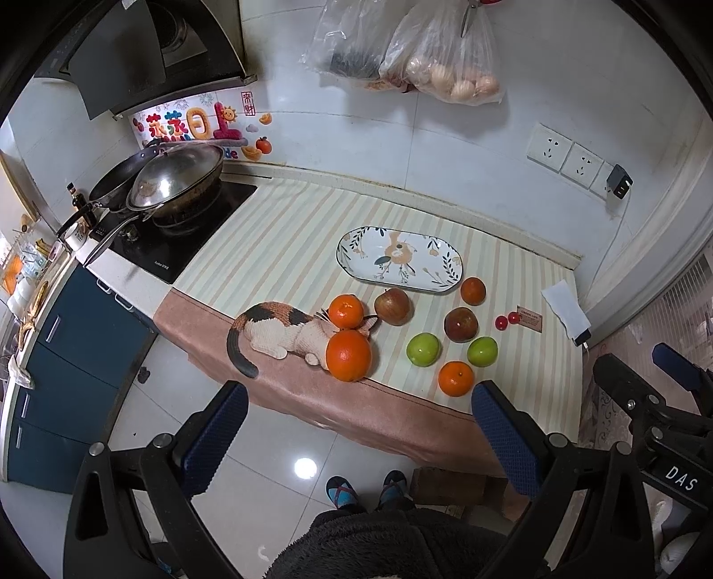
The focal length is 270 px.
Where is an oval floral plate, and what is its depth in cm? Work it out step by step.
Position in the image: (372, 254)
Endpoints: (337, 248), (462, 269)
Size in the image = √((462 − 337)² + (269 − 248)²) = 127 px
Real size ≈ 28.0 cm
Distance from the camera = focal length × real size / size in the image = 270 × 28.0 / 127 = 59.5 cm
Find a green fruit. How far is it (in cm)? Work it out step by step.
Position in the image: (424, 346)
Endpoints: (411, 361), (436, 336)
Size in the image = √((436 − 411)² + (361 − 336)²) = 35 px
Real size ≈ 6.1 cm
Distance from the camera = focal length × real size / size in the image = 270 × 6.1 / 35 = 47.1 cm
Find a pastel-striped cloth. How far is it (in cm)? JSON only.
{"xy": [276, 248], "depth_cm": 62.0}
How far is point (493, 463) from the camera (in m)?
0.375
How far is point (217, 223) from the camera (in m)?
0.666
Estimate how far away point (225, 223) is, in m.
0.668
